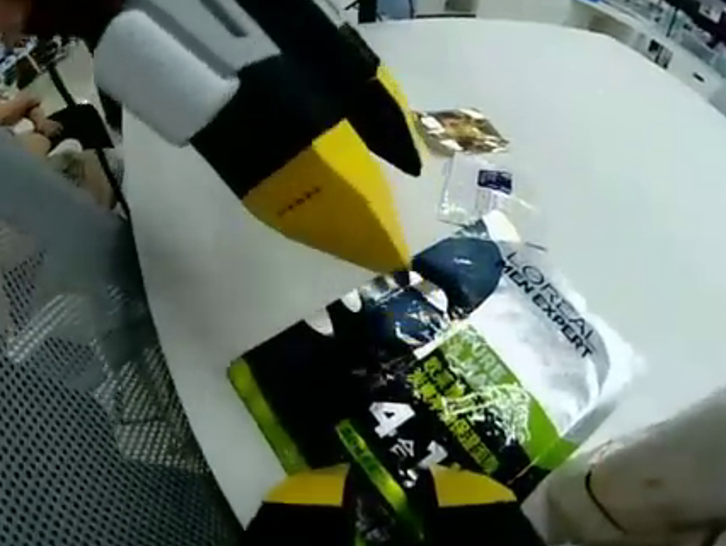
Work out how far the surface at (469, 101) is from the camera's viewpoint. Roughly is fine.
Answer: around 28 centimeters
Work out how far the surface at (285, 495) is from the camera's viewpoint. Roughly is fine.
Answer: around 8 centimeters
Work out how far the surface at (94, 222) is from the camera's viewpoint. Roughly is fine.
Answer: around 19 centimeters
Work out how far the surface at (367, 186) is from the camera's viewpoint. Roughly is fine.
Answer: around 8 centimeters
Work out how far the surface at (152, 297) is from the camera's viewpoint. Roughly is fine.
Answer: around 16 centimeters
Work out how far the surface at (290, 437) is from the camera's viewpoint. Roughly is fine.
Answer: around 12 centimeters
